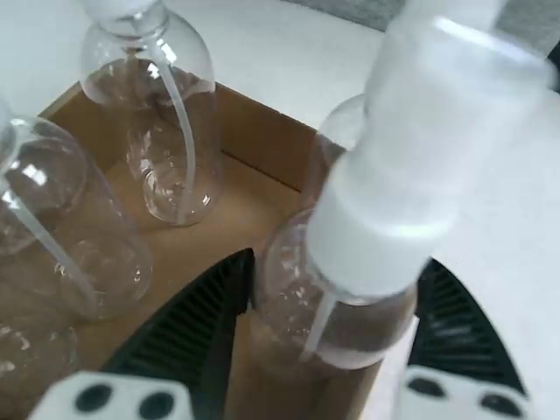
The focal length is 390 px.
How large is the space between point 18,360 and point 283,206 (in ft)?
0.432

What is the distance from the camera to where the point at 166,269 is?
7.29 inches

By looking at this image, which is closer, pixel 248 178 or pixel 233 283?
pixel 233 283

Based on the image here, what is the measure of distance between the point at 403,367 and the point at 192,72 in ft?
0.493

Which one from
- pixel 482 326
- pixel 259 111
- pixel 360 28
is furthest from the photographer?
pixel 360 28

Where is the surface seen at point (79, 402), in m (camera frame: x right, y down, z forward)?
(-0.036, 0.034, 0.069)

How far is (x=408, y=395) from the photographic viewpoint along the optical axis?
0.238 feet

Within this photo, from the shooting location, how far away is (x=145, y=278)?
0.177 m

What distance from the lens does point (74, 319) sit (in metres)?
0.164

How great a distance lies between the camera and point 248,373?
0.169m

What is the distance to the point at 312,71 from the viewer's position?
0.853 feet

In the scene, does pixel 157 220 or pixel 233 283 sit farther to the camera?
pixel 157 220

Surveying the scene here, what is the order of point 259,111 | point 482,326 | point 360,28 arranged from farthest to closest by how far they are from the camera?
point 360,28 → point 259,111 → point 482,326

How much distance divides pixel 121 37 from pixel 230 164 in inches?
4.41

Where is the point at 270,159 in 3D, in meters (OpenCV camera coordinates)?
(-0.009, -0.026, 0.203)

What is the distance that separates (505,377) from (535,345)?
0.464ft

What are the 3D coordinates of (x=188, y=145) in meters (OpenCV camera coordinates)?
(-0.039, -0.025, 0.154)

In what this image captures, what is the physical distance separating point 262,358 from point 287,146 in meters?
0.096

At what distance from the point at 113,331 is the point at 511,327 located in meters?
0.186

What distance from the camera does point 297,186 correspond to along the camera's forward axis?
0.211m

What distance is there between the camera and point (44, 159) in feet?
0.311

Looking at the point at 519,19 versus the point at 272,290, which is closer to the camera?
the point at 272,290

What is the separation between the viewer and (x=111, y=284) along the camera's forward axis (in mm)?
156
